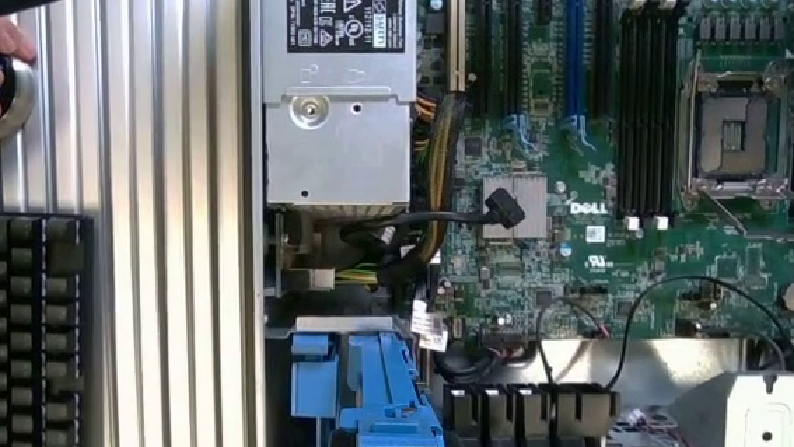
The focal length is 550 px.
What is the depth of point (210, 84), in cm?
40.2
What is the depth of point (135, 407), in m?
0.423
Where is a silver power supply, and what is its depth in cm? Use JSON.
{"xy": [339, 10], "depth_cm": 23.4}
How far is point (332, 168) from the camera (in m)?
0.240
